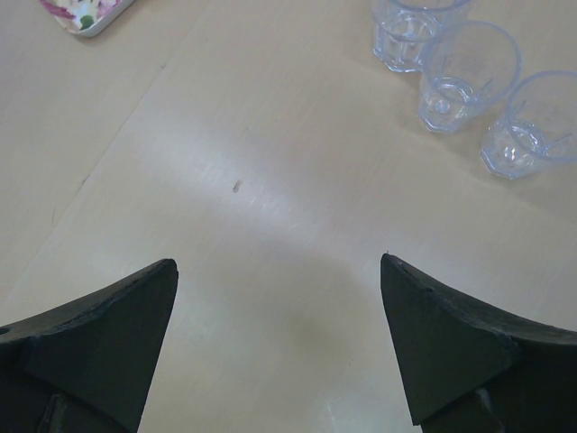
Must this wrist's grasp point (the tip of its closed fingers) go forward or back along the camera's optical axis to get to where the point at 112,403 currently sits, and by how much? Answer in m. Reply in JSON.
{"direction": "back", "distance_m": 0.054}

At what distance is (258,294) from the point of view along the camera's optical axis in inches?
12.26

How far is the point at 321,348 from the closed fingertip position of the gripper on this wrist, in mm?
175

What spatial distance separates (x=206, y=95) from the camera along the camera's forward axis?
0.349m

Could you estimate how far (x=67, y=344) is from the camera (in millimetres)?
76

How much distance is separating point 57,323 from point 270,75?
31.0 centimetres

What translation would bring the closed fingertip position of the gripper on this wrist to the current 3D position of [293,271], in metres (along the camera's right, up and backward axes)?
(0.008, -0.026, -0.161)

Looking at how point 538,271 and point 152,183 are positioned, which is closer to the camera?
point 538,271

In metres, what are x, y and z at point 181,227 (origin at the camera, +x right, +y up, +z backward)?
(-0.101, -0.008, -0.331)

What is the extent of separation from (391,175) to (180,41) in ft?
0.829

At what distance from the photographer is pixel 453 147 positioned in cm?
30.6

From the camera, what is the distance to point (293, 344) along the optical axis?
300 millimetres

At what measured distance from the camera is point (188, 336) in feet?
1.033

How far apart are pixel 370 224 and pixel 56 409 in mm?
263

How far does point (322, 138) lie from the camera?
0.325m

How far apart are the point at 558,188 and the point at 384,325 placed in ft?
0.594

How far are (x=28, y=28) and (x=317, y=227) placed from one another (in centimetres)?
39.5

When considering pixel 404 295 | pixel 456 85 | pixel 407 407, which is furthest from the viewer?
pixel 456 85

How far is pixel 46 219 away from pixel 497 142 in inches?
16.55

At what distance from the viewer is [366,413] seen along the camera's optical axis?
0.284 metres

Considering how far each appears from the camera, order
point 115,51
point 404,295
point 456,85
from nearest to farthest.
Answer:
1. point 404,295
2. point 456,85
3. point 115,51

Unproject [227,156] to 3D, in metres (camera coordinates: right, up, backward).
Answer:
(-0.059, 0.059, -0.336)

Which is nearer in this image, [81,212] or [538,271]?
[538,271]

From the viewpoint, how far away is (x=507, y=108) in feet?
0.911

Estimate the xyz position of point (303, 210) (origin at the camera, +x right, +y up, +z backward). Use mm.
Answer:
(12, 8, -317)

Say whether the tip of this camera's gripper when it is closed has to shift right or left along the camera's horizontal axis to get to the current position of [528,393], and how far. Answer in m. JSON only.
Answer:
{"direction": "right", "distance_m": 0.044}

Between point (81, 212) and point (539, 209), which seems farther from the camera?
point (81, 212)
